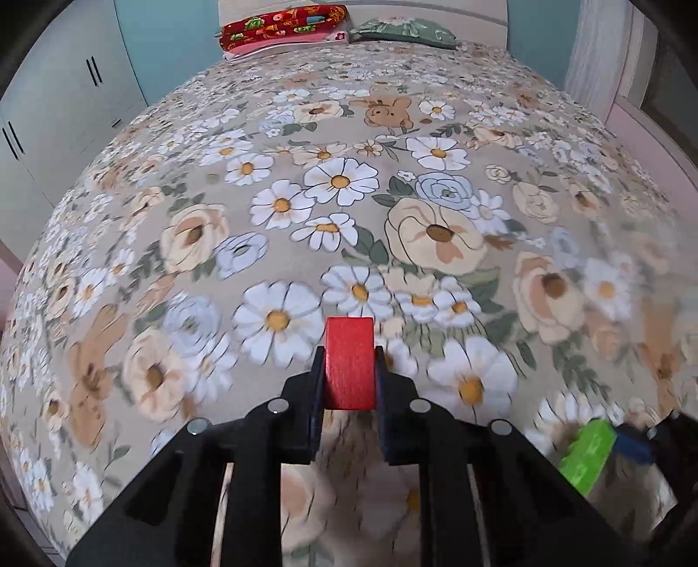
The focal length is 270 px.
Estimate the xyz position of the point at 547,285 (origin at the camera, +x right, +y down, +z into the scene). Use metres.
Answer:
(0.169, -0.004, 0.186)

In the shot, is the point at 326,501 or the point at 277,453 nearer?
the point at 277,453

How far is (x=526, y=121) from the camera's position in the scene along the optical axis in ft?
1.206

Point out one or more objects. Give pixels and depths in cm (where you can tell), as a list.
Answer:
- red block [350,362]: 10.2 cm
- floral bedspread [349,209]: 23.1 cm
- green floral pillow [402,31]
- red patterned pillow [284,26]

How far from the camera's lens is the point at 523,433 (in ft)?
0.434

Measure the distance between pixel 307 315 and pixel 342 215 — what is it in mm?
98

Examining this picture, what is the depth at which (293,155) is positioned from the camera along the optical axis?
28.7 cm

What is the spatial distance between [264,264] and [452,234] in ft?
0.522

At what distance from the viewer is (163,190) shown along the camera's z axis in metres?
0.288

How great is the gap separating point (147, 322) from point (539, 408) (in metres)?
0.320

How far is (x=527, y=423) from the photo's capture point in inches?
5.33

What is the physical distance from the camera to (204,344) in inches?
6.81

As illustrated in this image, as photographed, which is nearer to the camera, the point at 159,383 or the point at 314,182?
the point at 159,383

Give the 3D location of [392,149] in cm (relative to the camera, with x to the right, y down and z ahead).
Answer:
(4.8, -16.8, 28.6)

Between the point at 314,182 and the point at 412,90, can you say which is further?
the point at 412,90

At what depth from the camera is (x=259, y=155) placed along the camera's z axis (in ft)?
0.970

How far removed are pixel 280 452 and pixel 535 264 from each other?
23.7cm

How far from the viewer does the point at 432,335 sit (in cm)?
17.1
